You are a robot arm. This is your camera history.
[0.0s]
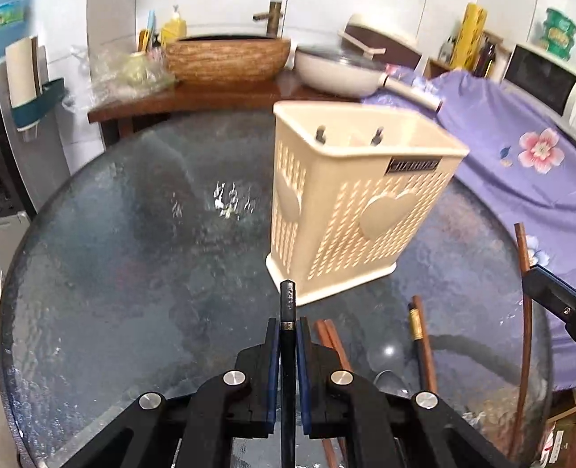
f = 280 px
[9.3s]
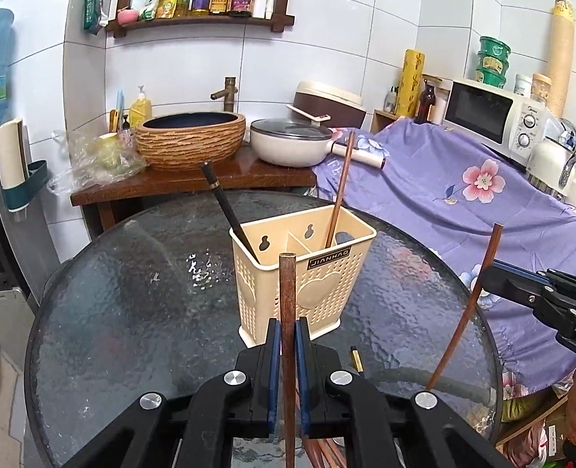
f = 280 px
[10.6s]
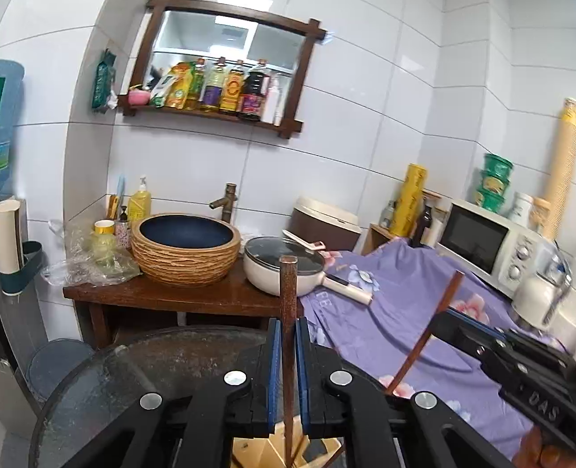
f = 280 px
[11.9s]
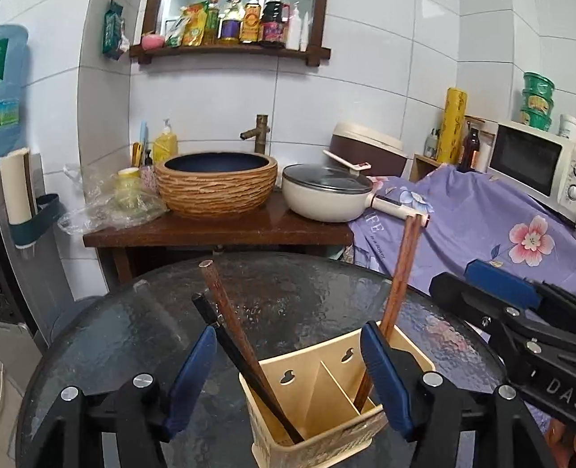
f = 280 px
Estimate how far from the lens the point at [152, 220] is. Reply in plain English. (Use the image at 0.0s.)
0.301 m from the camera.
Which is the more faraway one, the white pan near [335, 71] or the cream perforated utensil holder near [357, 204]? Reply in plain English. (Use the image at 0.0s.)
It would be the white pan.
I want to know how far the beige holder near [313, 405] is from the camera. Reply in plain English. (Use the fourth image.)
The depth is 0.221 m.
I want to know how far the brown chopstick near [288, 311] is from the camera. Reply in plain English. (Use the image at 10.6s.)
The camera is 0.117 m from the brown chopstick near [288, 311].
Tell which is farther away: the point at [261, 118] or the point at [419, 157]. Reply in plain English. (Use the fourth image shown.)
the point at [419, 157]
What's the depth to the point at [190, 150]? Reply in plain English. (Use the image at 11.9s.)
The camera is 1.034 m from the point at [190, 150].
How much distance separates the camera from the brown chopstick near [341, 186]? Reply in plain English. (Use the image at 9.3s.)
Roughly 0.327 m from the viewpoint.
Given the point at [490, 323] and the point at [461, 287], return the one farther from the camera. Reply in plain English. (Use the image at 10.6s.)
The point at [461, 287] is further.
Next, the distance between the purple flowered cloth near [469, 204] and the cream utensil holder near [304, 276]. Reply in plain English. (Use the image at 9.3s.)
0.783 m
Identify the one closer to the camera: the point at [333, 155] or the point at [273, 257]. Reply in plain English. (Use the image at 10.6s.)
It looks like the point at [273, 257] is nearer.
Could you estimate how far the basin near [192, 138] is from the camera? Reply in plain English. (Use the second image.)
I'd estimate 0.724 m.
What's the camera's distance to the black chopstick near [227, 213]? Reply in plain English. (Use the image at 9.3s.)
The black chopstick near [227, 213] sits about 0.249 m away.
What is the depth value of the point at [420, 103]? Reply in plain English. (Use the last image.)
Its depth is about 1.099 m.
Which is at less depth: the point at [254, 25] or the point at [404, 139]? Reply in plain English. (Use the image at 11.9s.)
The point at [254, 25] is closest.
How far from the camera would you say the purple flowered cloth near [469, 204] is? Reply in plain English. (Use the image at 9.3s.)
It's 0.758 m away.
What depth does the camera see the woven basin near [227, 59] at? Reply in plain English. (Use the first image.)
0.596 m, roughly.
